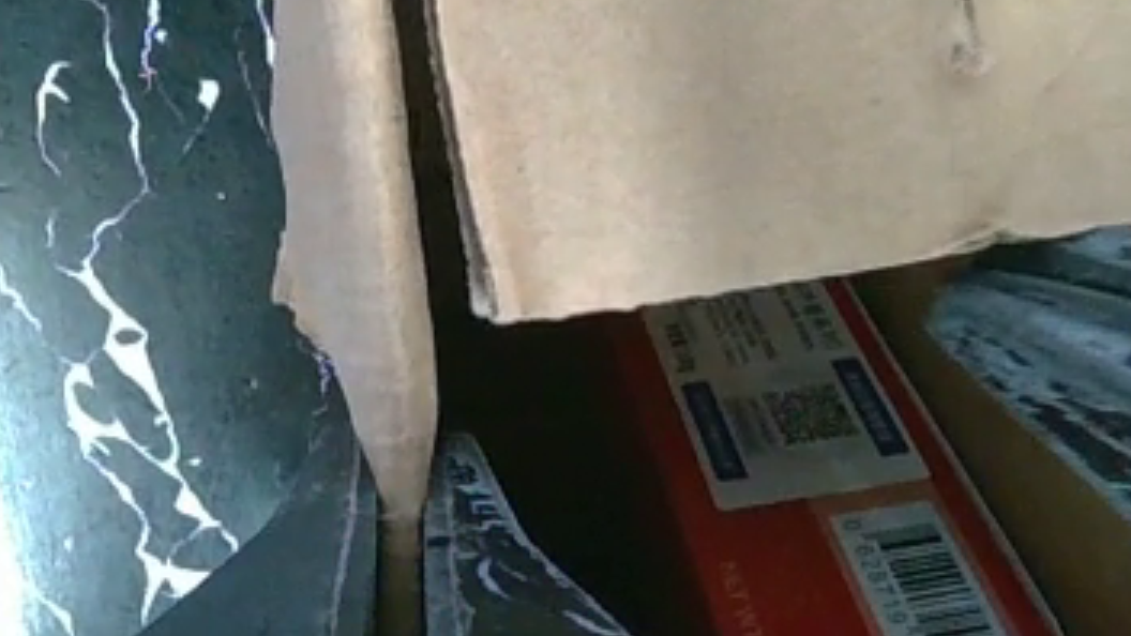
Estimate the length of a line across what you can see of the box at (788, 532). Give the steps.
Physical size ≈ 4.7 cm
Endpoints: (690, 574), (954, 462)
Size in pixels = √((954 - 690)² + (574 - 462)²) = 287 px
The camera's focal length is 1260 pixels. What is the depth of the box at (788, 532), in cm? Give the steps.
Depth = focal length · physical size / size in pixels = 1260 · 4.7 / 287 = 20.6 cm
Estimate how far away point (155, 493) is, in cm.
33.1
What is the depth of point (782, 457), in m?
0.214
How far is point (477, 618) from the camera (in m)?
0.089
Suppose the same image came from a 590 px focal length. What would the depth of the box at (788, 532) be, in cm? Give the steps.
Depth = focal length · physical size / size in pixels = 590 · 4.7 / 287 = 9.7 cm
